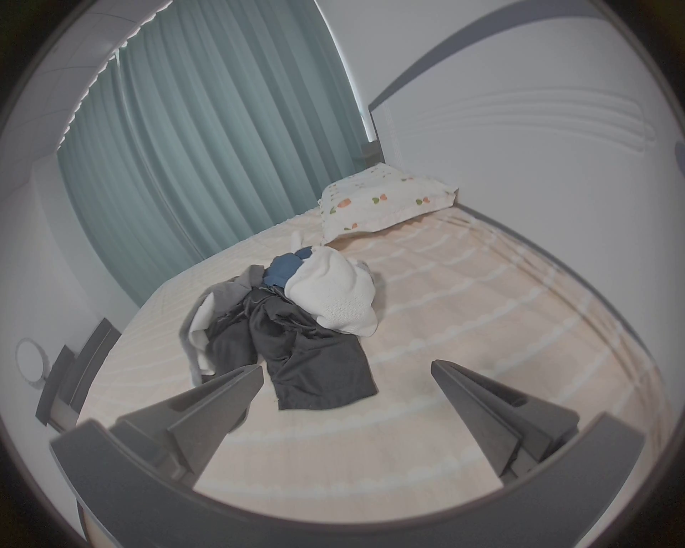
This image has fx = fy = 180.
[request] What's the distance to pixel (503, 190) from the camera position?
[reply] roughly 0.285 metres
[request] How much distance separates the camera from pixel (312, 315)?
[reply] roughly 0.306 metres
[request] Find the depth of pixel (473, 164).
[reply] roughly 0.339 metres
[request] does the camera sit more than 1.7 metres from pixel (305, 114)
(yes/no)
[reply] no
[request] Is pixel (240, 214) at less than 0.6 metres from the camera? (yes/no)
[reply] no
